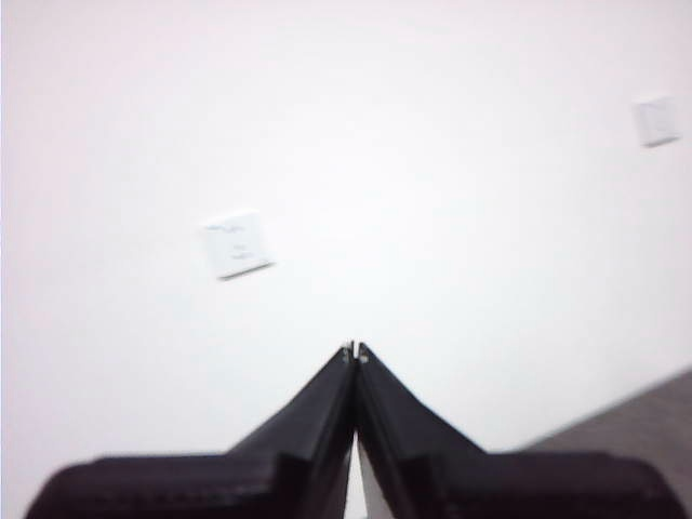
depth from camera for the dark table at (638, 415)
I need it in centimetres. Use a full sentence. The dark table at (638, 415) lies at roughly 90.0 centimetres from the camera.
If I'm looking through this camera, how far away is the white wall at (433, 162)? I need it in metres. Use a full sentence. Measured from the camera, the white wall at (433, 162) is 0.855 metres away.
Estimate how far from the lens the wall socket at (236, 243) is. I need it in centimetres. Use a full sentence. The range from the camera to the wall socket at (236, 243) is 78.1 centimetres.
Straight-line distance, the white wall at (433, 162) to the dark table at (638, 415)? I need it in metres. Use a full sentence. Taking depth into account, the white wall at (433, 162) and the dark table at (638, 415) are 0.595 metres apart.
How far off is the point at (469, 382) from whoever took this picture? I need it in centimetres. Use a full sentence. From the lens, the point at (469, 382) is about 89.2 centimetres away.
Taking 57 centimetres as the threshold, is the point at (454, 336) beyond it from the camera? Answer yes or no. yes
